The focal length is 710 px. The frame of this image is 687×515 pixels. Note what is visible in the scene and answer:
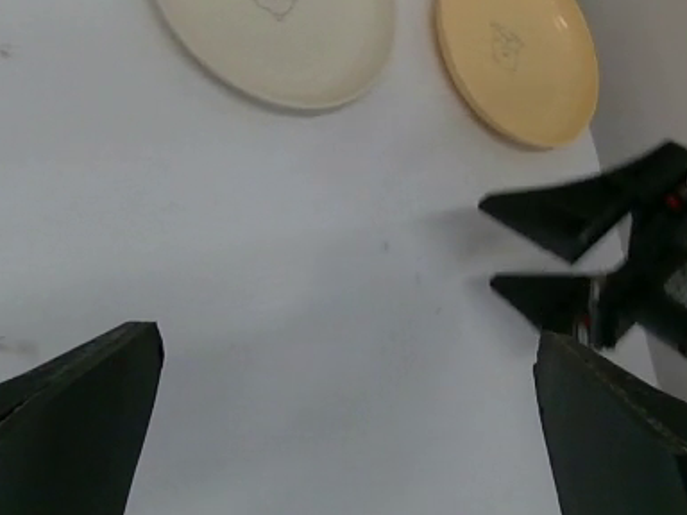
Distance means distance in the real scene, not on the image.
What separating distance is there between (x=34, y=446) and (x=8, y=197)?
0.337 meters

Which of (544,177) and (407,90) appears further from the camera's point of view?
(544,177)

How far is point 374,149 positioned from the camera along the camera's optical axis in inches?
21.43

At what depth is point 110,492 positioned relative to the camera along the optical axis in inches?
4.95

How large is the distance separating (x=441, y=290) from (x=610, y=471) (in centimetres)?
45.3

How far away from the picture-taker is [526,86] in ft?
2.141

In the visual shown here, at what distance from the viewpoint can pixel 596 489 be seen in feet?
0.347

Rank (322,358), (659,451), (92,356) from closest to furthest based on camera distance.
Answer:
(659,451)
(92,356)
(322,358)

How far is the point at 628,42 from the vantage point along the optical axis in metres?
0.707

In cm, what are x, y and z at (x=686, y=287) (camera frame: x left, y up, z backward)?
(-19.8, -1.7, -39.7)

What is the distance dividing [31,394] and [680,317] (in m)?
0.380

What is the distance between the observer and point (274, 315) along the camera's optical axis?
469mm

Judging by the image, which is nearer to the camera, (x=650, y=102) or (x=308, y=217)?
(x=308, y=217)

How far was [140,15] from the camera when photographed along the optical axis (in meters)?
0.463

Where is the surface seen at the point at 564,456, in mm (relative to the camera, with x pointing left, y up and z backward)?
(-40, -36, -124)

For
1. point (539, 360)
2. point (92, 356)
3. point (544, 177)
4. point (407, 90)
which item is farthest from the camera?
point (544, 177)

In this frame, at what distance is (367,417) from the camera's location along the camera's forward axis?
1.612 feet

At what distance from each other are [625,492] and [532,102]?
599 mm

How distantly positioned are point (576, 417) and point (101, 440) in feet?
0.266

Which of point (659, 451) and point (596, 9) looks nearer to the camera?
point (659, 451)

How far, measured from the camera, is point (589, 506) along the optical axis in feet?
0.360

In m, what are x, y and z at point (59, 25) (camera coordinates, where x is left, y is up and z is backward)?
(0.172, 0.141, -0.432)

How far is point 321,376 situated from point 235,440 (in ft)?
0.243
